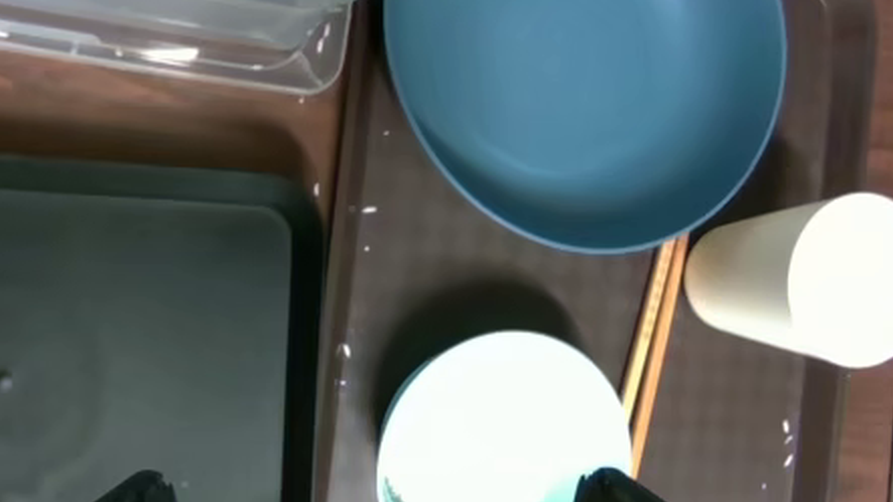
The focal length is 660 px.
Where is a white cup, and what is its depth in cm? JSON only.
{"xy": [807, 275], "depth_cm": 27.4}
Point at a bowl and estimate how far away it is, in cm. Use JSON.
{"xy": [513, 392], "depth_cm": 32.4}
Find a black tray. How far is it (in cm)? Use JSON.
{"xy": [19, 329], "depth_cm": 28.5}
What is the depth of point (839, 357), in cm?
28.0
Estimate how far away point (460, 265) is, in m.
0.33
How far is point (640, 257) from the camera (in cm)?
35.3
